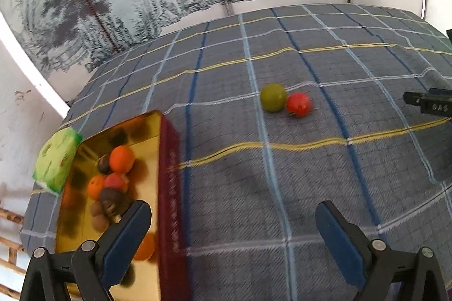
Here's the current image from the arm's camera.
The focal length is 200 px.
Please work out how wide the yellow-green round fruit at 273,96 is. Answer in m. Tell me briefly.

About 0.035m.

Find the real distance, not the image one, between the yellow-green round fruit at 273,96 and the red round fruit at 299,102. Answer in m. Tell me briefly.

It's about 0.034m.

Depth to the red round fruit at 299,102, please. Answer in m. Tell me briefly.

It's about 0.238m away.

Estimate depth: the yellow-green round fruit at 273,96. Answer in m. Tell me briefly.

It's about 0.252m away.

